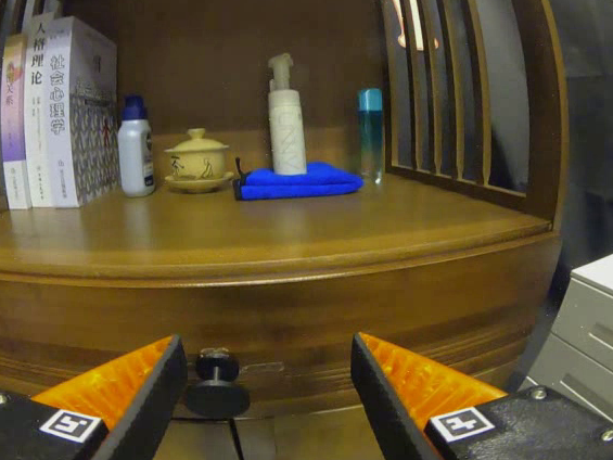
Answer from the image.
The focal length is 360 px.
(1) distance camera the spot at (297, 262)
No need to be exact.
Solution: About 8 in.
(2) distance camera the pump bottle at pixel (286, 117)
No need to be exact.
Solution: About 17 in.
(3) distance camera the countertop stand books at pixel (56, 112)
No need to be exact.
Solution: About 11 in.
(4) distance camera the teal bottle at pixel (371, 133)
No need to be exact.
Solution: About 18 in.
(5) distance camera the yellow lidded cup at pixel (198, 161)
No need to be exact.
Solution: About 15 in.
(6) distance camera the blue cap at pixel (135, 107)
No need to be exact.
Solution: About 14 in.
